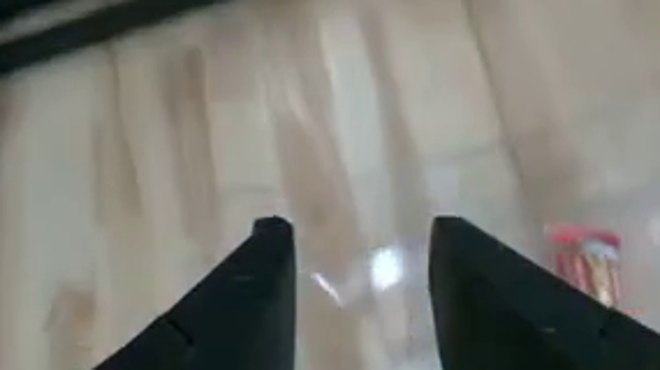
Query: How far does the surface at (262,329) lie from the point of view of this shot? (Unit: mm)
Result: 73 mm
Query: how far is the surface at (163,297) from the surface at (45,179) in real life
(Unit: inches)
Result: 5.4 in
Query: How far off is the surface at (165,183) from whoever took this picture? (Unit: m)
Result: 0.505 m
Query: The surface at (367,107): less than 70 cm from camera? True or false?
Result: true
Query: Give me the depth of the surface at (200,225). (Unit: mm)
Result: 487 mm
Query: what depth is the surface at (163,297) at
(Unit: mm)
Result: 475 mm
